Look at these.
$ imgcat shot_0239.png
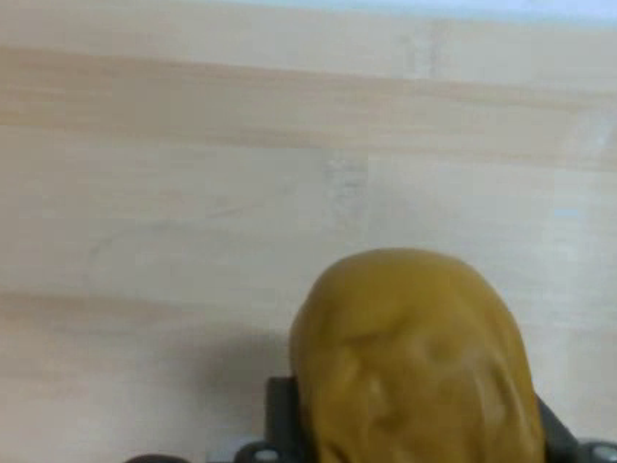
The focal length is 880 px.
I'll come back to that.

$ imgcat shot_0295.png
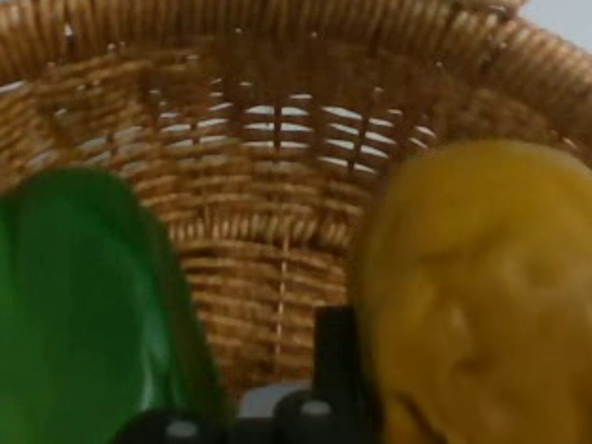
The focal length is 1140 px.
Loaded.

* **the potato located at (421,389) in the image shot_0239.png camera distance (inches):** 5.7
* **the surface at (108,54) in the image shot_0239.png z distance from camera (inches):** 10.3
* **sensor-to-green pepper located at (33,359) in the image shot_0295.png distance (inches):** 9.4
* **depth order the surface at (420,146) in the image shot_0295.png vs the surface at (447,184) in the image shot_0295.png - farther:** surface at (420,146) in the image shot_0295.png
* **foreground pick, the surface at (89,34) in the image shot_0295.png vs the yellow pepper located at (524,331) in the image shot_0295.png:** yellow pepper located at (524,331) in the image shot_0295.png
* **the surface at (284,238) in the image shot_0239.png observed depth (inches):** 10.1
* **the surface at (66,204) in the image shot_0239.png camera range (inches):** 9.8
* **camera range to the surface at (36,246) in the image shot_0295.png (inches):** 9.8
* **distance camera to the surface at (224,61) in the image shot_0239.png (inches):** 10.4
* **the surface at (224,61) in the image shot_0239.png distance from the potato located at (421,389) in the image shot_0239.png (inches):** 5.9
